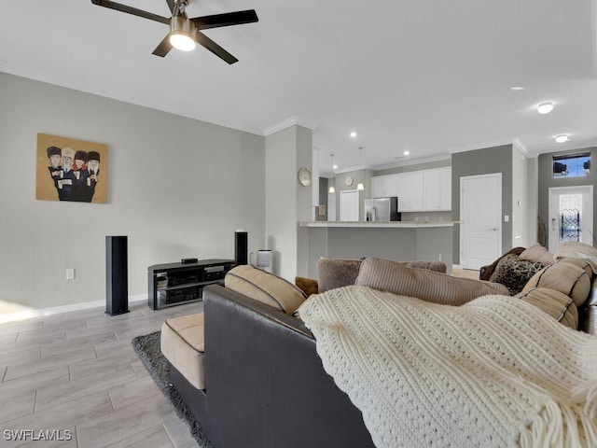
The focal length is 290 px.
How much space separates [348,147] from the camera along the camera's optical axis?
238 inches

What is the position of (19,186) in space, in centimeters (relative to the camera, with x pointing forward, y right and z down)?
(300, -292, -40)

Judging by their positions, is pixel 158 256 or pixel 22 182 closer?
pixel 22 182

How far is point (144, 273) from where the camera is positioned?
12.4 ft

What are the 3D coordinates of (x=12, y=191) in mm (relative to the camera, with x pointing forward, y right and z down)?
(2965, -2958, -333)

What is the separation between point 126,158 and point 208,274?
182 centimetres

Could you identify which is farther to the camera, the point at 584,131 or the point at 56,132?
the point at 584,131

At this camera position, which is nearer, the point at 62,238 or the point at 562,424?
the point at 562,424

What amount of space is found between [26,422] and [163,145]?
10.8ft

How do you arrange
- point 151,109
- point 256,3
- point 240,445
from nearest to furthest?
point 240,445 < point 256,3 < point 151,109

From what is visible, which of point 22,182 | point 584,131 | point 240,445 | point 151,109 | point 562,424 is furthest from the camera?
point 584,131

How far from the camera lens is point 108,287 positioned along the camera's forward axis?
3209 mm

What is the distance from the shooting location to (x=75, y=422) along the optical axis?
1.48 meters

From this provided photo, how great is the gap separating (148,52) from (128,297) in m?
2.72

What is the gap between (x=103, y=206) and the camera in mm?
3479

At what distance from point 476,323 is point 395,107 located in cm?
396

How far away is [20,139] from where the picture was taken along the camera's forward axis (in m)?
3.01

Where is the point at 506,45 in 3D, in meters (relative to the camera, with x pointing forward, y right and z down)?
(2.60, 1.89, -1.62)

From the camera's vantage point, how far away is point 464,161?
19.9 feet

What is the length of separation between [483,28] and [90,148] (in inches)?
165

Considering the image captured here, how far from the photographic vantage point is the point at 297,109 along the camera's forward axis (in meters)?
4.09

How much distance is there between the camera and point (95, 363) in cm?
209

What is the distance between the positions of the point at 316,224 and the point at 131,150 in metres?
2.70
